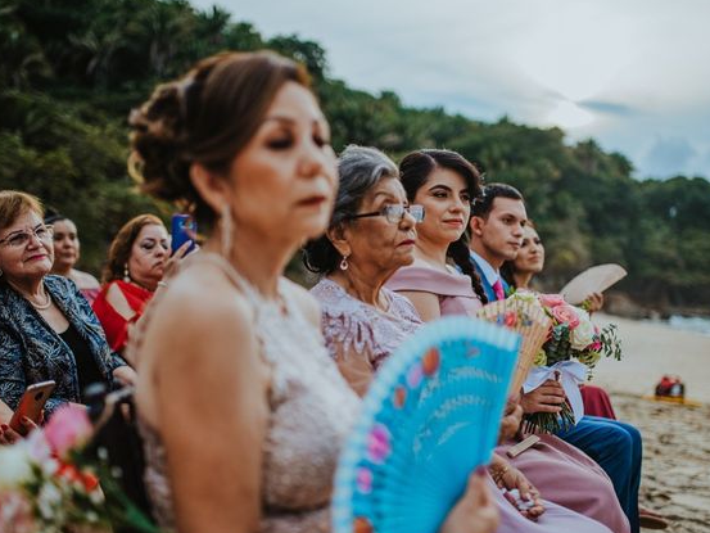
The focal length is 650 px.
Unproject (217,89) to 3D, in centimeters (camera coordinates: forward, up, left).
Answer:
(148, 40, 31)

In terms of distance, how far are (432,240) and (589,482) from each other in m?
1.59

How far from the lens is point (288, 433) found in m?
1.39

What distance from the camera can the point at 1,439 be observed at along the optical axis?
2.99 meters

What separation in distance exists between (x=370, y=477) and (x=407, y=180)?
291 centimetres

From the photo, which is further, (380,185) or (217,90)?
(380,185)

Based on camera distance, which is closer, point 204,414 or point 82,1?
point 204,414

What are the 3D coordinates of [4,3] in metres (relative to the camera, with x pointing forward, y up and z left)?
(42.20, 16.69, 22.22)

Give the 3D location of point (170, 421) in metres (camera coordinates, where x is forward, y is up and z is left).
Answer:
(1.30, -0.31, 0.37)

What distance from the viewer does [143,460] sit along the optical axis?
1625mm

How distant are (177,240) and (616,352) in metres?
2.81

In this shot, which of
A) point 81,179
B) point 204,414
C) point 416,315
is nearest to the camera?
point 204,414

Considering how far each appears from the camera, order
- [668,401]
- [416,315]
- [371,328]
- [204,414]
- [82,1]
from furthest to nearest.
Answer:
[82,1] > [668,401] > [416,315] > [371,328] > [204,414]

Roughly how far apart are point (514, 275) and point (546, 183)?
206ft

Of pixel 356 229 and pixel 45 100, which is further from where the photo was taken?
pixel 45 100

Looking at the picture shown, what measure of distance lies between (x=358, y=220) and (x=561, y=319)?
4.02 feet

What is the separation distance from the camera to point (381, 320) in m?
2.86

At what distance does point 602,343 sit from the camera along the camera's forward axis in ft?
11.4

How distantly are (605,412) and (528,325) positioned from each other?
2652 millimetres

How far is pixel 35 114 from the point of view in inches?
1115

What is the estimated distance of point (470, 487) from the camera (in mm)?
1611

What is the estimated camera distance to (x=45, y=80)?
43.5 metres

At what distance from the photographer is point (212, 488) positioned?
1273 millimetres
